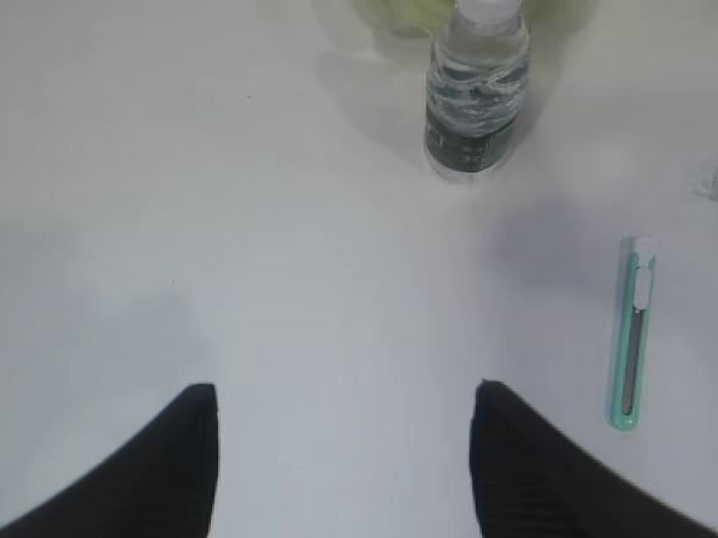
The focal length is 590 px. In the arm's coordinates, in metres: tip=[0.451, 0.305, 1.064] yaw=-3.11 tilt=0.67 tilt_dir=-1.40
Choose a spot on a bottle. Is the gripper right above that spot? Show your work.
Bottle: pixel (481, 54)
Where the gripper would land: (385, 442)
Error right in the image: about 0.056 m
Error up in the image: about 0.191 m
Image right, in the arm's axes = (cos(yaw), sin(yaw)) = (cos(-3.11), sin(-3.11)) = (-1.000, -0.032)
Image up, in the arm's axes = (-sin(yaw), cos(yaw)) = (0.032, -1.000)
Move = error right * image right + error up * image up = 0.056 * (-1.000, -0.032) + 0.191 * (0.032, -1.000) = (-0.050, -0.193) m
Goal = tip + move = (0.451, 0.305) + (-0.050, -0.193) = (0.401, 0.112) m
Distance to move = sqrt((-0.050)^2 + (-0.193)^2) = 0.199 m
Lined up (within 0.02 m)? 0.199 >= 0.02, so no
